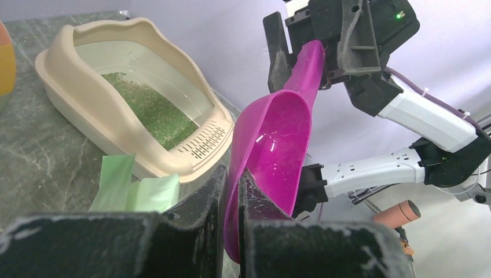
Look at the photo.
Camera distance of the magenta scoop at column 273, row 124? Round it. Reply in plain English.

The magenta scoop at column 273, row 124 appears at a camera distance of 0.19 metres.

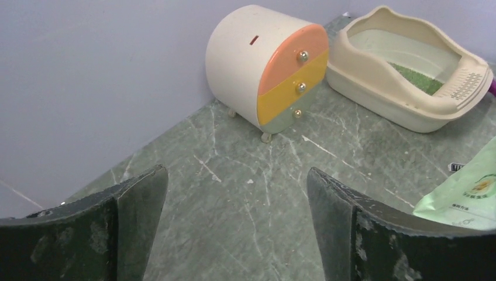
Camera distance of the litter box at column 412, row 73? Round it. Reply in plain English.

The litter box at column 412, row 73 appears at a camera distance of 0.74 metres.

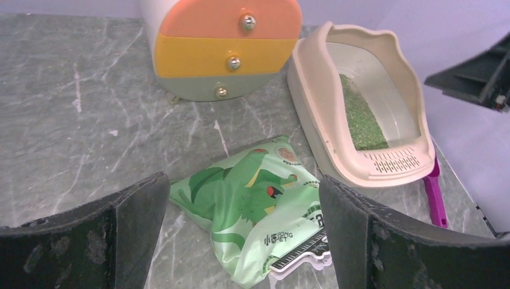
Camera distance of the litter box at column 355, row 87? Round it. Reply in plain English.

The litter box at column 355, row 87 appears at a camera distance of 0.70 metres.

